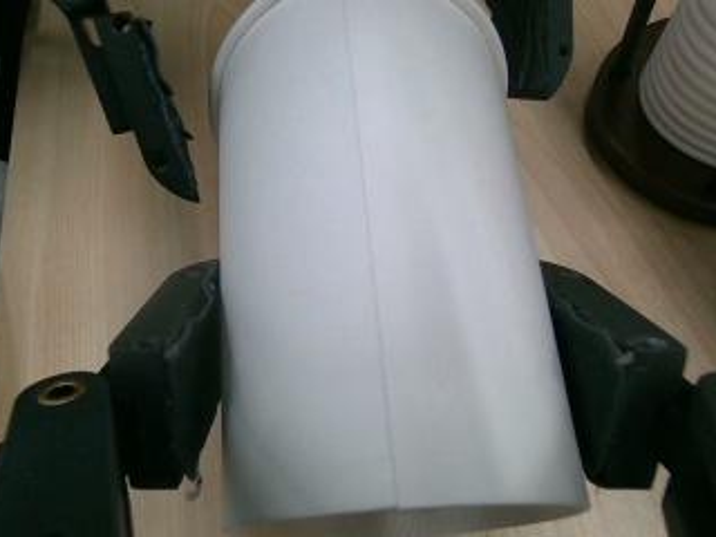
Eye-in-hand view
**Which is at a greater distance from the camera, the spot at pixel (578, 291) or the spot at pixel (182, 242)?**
Of the two, the spot at pixel (578, 291) and the spot at pixel (182, 242), the farther is the spot at pixel (182, 242).

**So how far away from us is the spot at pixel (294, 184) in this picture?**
The camera is separated from the spot at pixel (294, 184) by 7.5 cm.

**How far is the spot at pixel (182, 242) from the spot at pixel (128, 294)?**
The spot at pixel (128, 294) lies at a distance from the spot at pixel (182, 242) of about 3.1 cm.

